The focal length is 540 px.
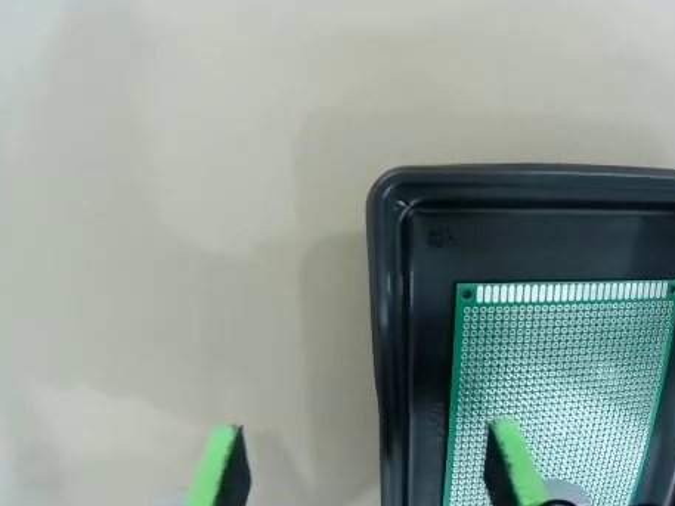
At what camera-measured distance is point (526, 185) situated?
12.2cm

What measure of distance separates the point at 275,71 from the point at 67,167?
7.2 centimetres

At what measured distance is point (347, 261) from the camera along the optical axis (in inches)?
6.19

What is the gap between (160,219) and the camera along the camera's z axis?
0.16 meters

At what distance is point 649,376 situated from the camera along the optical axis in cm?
16.4

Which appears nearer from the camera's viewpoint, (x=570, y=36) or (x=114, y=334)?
(x=570, y=36)

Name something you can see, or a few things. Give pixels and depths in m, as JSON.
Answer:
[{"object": "BCB", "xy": [566, 390], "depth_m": 0.165}]

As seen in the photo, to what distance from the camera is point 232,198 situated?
154 millimetres

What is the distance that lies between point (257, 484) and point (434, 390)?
7.1 centimetres

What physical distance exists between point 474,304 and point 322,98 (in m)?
0.08

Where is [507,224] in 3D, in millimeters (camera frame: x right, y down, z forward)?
(51, -9, 154)

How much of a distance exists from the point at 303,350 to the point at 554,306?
0.264 ft

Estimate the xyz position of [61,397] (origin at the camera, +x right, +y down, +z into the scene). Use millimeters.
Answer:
(-100, 51, 170)

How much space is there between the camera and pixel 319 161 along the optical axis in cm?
15.1

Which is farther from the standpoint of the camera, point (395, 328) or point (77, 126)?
point (77, 126)

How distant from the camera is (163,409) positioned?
0.555ft

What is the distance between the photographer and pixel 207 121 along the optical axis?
5.87 inches
